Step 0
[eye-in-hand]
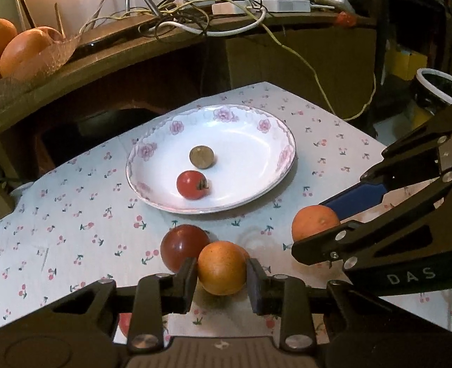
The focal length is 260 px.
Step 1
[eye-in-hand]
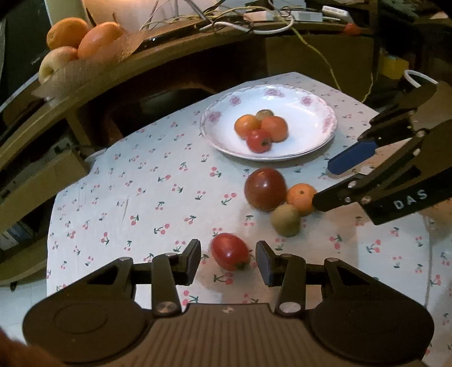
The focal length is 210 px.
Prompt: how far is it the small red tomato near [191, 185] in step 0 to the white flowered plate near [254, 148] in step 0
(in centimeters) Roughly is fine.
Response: 10cm

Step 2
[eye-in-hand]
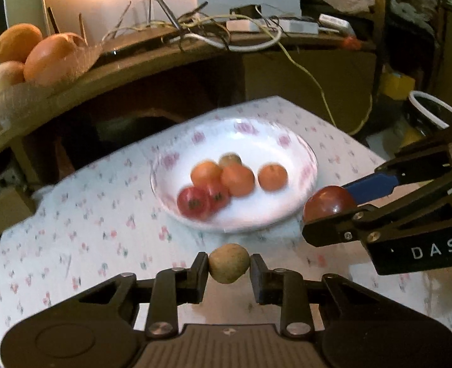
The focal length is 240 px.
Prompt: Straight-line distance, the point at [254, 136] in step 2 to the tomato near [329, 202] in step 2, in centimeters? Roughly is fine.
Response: 18cm

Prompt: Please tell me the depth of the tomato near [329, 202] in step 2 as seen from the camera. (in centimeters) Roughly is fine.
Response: 14cm

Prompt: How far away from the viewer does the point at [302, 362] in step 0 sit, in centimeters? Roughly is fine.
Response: 5cm

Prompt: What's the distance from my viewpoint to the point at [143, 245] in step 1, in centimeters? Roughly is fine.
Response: 21cm

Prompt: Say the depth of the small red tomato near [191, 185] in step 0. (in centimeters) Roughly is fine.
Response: 25cm

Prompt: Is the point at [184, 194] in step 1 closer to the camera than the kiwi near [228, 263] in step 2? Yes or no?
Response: no

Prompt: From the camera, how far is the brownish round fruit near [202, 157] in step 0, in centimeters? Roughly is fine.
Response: 28cm

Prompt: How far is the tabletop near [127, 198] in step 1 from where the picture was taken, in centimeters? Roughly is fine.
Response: 25cm

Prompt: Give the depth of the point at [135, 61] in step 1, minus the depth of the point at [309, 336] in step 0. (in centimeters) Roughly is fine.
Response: 20cm

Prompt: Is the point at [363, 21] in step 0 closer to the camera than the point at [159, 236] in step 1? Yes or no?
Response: no

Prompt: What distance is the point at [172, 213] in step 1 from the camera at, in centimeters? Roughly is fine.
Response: 23cm

